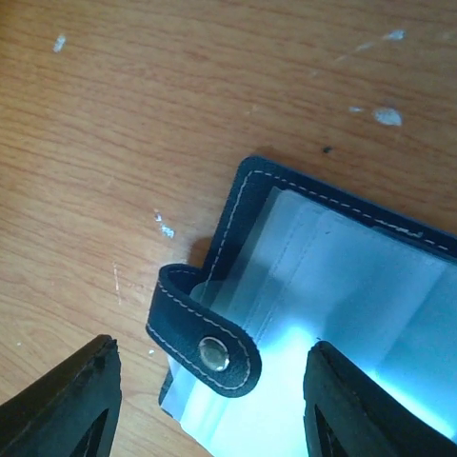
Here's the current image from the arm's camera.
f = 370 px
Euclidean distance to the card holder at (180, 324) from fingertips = 0.014 meters
